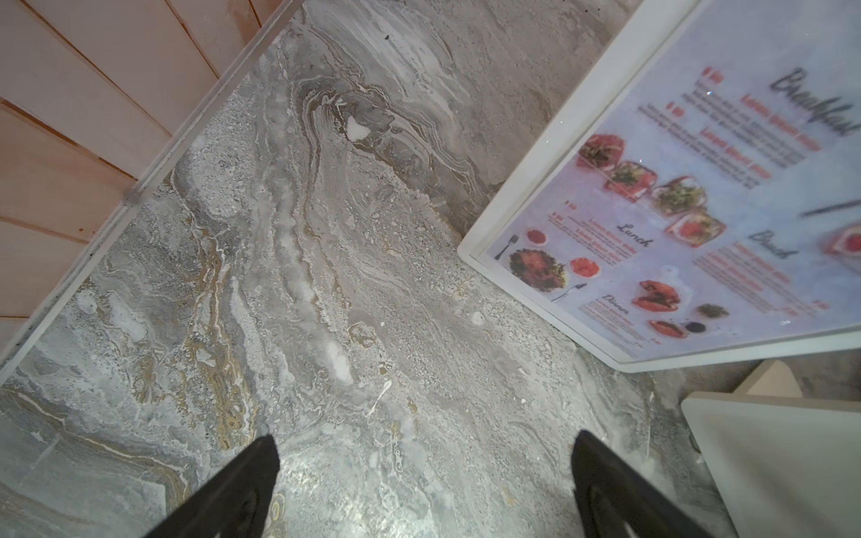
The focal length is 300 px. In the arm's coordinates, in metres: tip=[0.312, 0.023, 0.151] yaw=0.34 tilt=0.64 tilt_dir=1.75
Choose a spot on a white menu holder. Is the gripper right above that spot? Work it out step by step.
White menu holder: at (778, 443)
Spot straight below the gripper: (402, 377)
Error right in the image ≈ 0.249 m
Error up in the image ≈ -0.038 m
Image right, in the arm's axes = (cos(yaw), sin(yaw)) = (cos(0.34), sin(0.34)) = (0.943, 0.333)
Image up, in the arm's axes = (-sin(yaw), cos(yaw)) = (-0.333, 0.943)
Move = error right × image right + error up × image up = 0.249 × (0.943, 0.333) + (-0.038) × (-0.333, 0.943) = (0.247, 0.047) m
New position = tip + move = (0.312, 0.023) + (0.247, 0.047) = (0.559, 0.070) m
Length of the move = √(0.247² + 0.047²) = 0.251 m
Lined up (within 0.02 m)? 0.251 ≥ 0.02, so no
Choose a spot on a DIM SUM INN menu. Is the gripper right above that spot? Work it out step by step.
DIM SUM INN menu: at (686, 238)
Spot straight below the gripper: (402, 377)
Error right in the image ≈ 0.125 m
Error up in the image ≈ 0.071 m
Image right, in the arm's axes = (cos(yaw), sin(yaw)) = (cos(0.34), sin(0.34)) = (0.943, 0.333)
Image up, in the arm's axes = (-sin(yaw), cos(yaw)) = (-0.333, 0.943)
Move = error right × image right + error up × image up = 0.125 × (0.943, 0.333) + 0.071 × (-0.333, 0.943) = (0.094, 0.109) m
New position = tip + move = (0.312, 0.023) + (0.094, 0.109) = (0.406, 0.132) m
Length of the move = √(0.094² + 0.109²) = 0.144 m
Lined up (within 0.02 m)? 0.144 ≥ 0.02, so no
